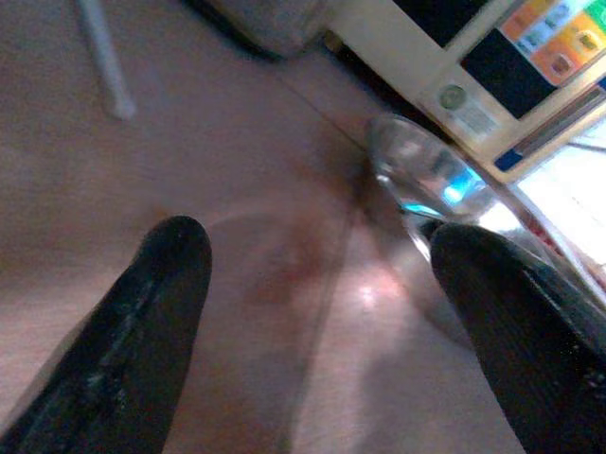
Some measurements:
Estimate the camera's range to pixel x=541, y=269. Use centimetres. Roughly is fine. It's about 7 centimetres away.
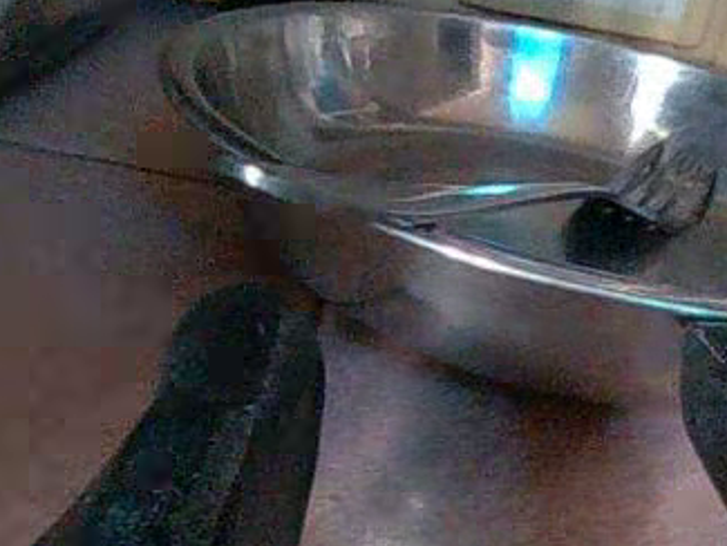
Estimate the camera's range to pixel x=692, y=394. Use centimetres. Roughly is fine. It's about 11 centimetres away.
